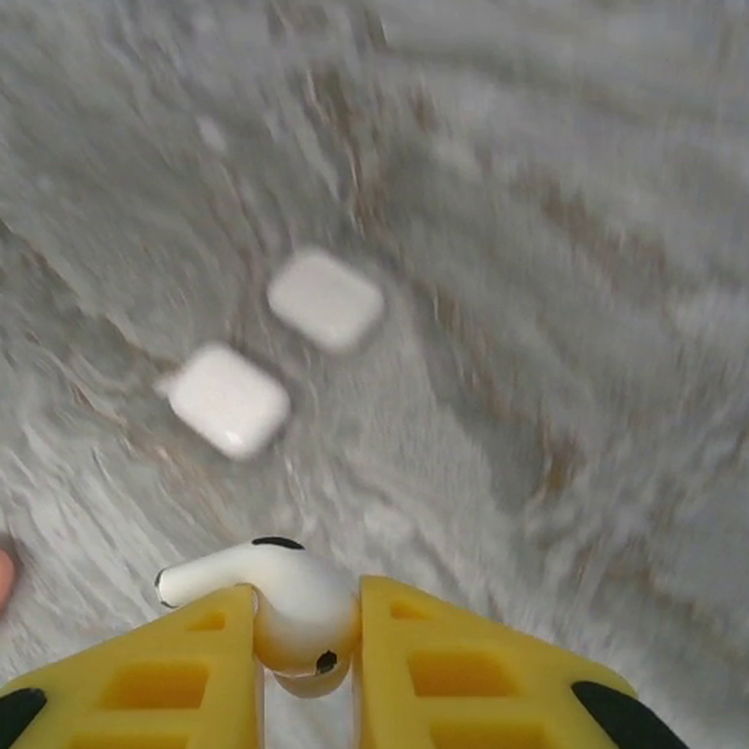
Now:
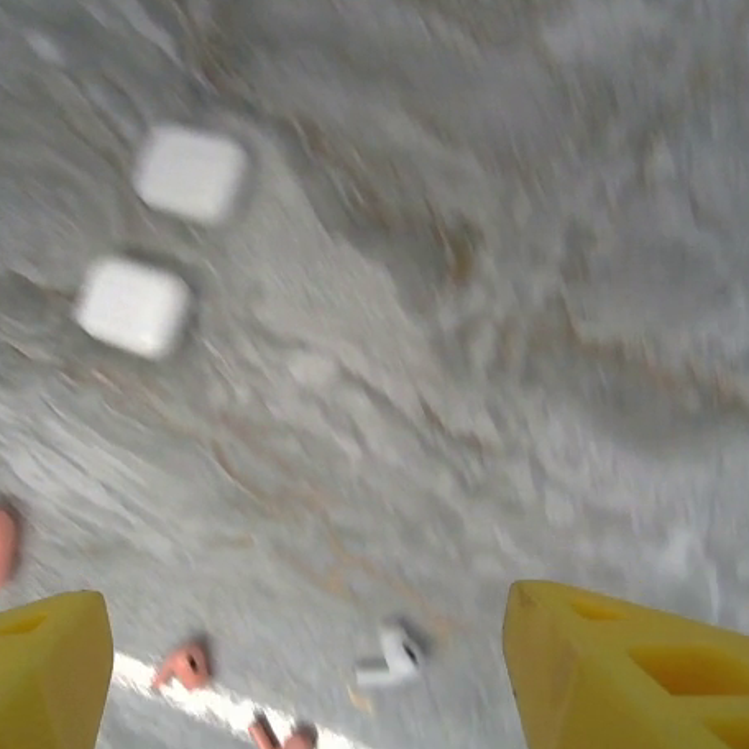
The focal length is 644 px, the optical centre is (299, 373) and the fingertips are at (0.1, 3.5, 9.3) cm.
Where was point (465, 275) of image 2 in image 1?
[559, 488]
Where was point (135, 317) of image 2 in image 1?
[226, 409]
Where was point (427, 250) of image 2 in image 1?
[528, 452]
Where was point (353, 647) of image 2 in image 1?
out of view
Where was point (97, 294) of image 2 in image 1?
[194, 372]
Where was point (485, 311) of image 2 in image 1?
[570, 528]
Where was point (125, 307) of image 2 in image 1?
[219, 396]
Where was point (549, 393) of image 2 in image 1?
[615, 628]
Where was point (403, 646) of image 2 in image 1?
out of view
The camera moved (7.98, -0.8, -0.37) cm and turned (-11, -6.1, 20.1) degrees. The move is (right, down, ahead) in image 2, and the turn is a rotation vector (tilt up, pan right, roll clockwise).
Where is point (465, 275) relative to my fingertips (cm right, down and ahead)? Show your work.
Same point in image 1: (559, 488)
Lens distortion: small
With the camera's turn undone = (559, 488) rotated by (11, 6.1, -20.1) degrees = (644, 255)
Disparity in x = 644 - 465 = 179 px
Pixels from centre = 644 - 299 = 345 px
Depth = (focal length · move right - pixels from centre · move ahead) / disparity = (644 · 7.98 - 345 · (-0.37)) / 179 = (5139.12 - (-127.65)) / 179 = 5266.77 / 179 = 29.4 cm
Right of the camera = (x - centre x) · depth / focal length = (465 - 299) · 29.4 / 644 = 7.6 cm
Down from the camera = (y - centre y) · depth / focal length = (275 - 373) · 29.4 / 644 = -4.5 cm
From the fingertips = (right, down, depth) - fingertips = (7.6, -4.5, 29.4) - (0.1, 3.5, 9.3) = (7.5, -8.0, 20.1) cm
Would closing now pinch that exact spot? no
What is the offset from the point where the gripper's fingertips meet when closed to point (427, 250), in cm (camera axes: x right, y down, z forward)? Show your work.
Same point in image 1: (528, 452)
Lens distortion: small
With the camera's turn undone = (528, 452) rotated by (11, 6.1, -20.1) degrees = (601, 231)
Disparity in x = 601 - 427 = 174 px
Pixels from centre = 601 - 299 = 302 px
Depth = (focal length · move right - pixels from centre · move ahead) / disparity = (644 · 7.98 - 302 · (-0.37)) / 174 = (5139.12 - (-111.74)) / 174 = 5250.86 / 174 = 30.2 cm
Right of the camera = (x - centre x) · depth / focal length = (427 - 299) · 30.2 / 644 = 6.0 cm
Down from the camera = (y - centre y) · depth / focal length = (250 - 373) · 30.2 / 644 = -5.8 cm
From the fingertips = (right, down, depth) - fingertips = (6.0, -5.8, 30.2) - (0.1, 3.5, 9.3) = (5.9, -9.3, 20.9) cm
Would closing now pinch that exact spot? no
